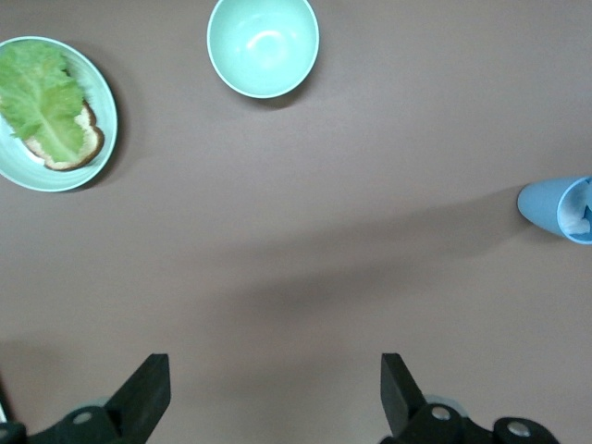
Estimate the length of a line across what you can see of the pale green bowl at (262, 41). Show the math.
Physical size ≈ 13.2 cm
Opposite edges: (208, 49), (317, 49)
Size in pixels = 317 - 208 = 109 px
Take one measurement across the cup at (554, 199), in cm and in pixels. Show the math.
Physical size ≈ 6.8 cm
Opposite edges: (554, 178), (554, 233)
Size in pixels = 233 - 178 = 55 px
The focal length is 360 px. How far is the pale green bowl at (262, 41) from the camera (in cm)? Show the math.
Depth = focal length · physical size / size in pixels = 360 · 13.2 / 109 = 43.6 cm
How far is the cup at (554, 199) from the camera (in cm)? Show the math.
Depth = focal length · physical size / size in pixels = 360 · 6.8 / 55 = 44.5 cm
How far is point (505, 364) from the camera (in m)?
0.55
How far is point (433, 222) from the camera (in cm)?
50.9
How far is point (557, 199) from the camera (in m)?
0.41
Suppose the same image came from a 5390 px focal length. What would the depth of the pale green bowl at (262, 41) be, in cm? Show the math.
Depth = focal length · physical size / size in pixels = 5390 · 13.2 / 109 = 652.7 cm
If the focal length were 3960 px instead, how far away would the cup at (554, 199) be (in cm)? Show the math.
Depth = focal length · physical size / size in pixels = 3960 · 6.8 / 55 = 489.6 cm
